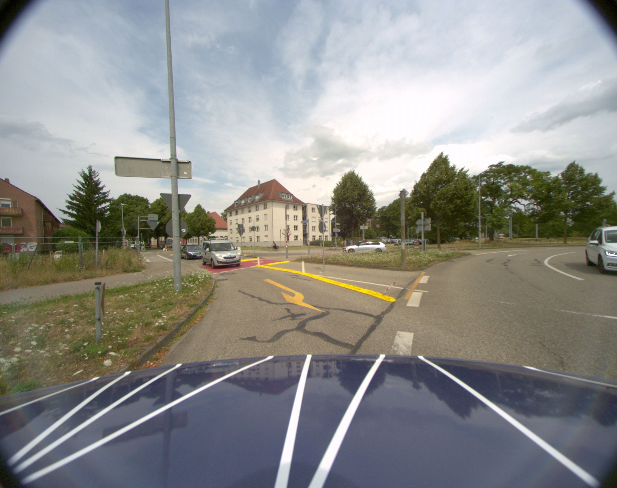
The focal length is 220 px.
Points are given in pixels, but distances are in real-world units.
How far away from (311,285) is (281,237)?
48.0m

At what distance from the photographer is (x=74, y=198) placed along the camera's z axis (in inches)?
1756

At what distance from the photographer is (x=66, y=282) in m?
9.37

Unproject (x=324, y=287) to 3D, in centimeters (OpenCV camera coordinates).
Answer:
(56, 152, 800)

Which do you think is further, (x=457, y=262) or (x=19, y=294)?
(x=457, y=262)

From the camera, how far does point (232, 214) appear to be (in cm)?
6708

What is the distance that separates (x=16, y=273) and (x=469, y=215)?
1429 inches

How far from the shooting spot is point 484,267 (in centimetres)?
1221

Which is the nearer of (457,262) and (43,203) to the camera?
(457,262)

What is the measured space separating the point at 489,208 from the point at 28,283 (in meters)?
52.9

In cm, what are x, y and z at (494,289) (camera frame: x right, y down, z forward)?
(580, 136, 679)

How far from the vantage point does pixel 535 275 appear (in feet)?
29.9

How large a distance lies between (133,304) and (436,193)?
2964 centimetres

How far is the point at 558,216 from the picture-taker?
1291 inches

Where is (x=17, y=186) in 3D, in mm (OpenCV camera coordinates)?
(-44764, -9105, 33131)

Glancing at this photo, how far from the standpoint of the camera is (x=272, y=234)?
53.5 metres

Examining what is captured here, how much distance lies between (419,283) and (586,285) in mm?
4921

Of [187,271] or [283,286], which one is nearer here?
[283,286]

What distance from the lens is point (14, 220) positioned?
33.1 meters

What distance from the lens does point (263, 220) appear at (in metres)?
55.9

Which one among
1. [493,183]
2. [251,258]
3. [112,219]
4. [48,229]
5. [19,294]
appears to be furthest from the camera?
[112,219]

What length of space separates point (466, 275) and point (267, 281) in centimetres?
881

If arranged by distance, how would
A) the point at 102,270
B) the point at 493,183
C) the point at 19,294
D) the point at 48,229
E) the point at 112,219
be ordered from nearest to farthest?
the point at 19,294, the point at 102,270, the point at 493,183, the point at 48,229, the point at 112,219
